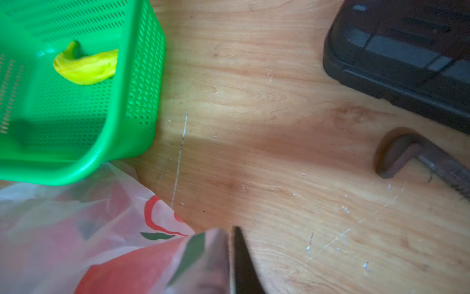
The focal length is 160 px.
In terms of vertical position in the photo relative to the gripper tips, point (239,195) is further up.
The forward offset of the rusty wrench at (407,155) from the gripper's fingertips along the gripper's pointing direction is 71 mm.
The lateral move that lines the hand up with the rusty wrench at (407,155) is 171 mm to the right.
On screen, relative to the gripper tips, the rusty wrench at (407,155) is higher.
